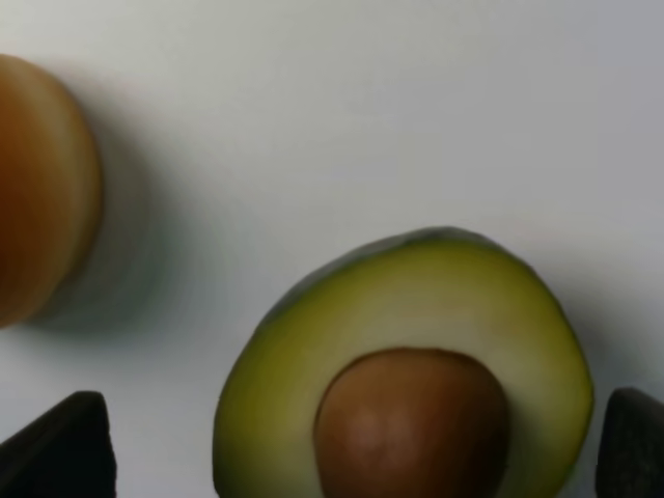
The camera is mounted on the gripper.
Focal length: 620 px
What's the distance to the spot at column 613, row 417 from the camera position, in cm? That's 11.3 cm.
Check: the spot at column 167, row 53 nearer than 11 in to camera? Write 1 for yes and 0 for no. 1
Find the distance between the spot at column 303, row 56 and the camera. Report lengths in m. Roughly 0.132 m.
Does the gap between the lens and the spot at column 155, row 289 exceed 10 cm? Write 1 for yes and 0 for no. 1
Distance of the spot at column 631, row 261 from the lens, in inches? Around 5.1 in.
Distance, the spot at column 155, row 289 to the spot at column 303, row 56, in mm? It's about 63 mm.
